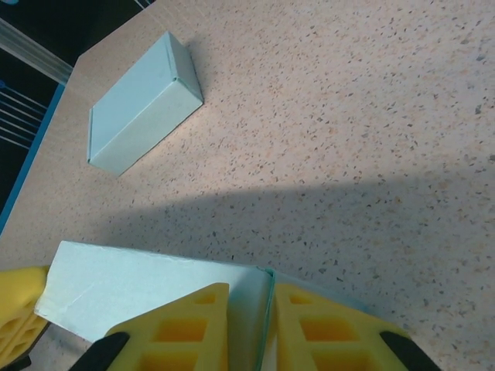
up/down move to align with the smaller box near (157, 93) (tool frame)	Up by 0.9 inches.
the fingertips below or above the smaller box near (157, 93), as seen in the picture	Below.
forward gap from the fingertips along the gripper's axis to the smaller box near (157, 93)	10.0 inches.
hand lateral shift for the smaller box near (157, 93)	Left by 3.8 inches.
